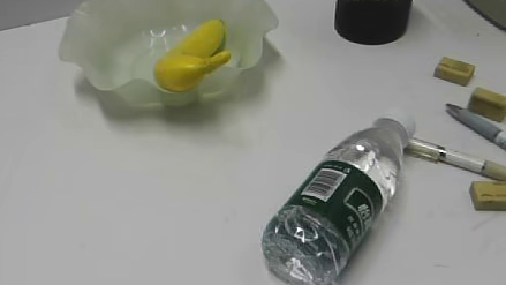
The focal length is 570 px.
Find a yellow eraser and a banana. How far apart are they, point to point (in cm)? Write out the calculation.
Yellow eraser: pixel (492, 195), depth ~ 44.4 cm
Banana: pixel (179, 72), depth ~ 48.3 cm
Offset in the image plane ~ 26.7 cm
Depth offset = 48.3 - 44.4 = 3.9 cm
Total distance = sqrt(offset in the image plane**2 + depth offset**2) = sqrt(26.7**2 + 3.9**2) = 27.0 cm
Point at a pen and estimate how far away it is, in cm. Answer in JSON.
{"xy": [471, 120], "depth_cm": 50.8}
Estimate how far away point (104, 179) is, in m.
0.502
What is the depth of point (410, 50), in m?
0.599
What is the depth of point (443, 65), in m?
0.558
